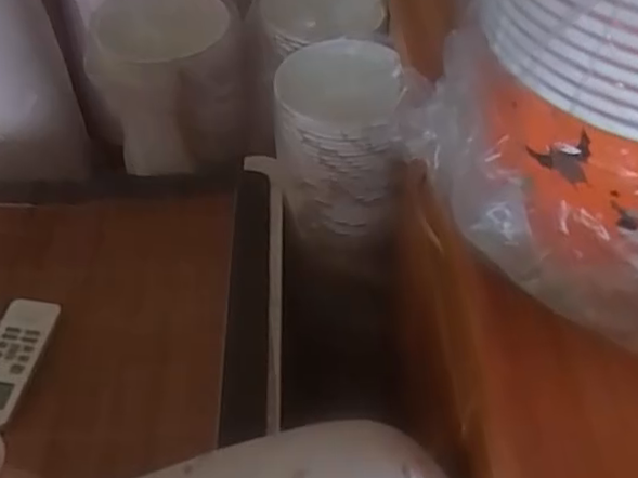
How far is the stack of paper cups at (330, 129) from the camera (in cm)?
86.8
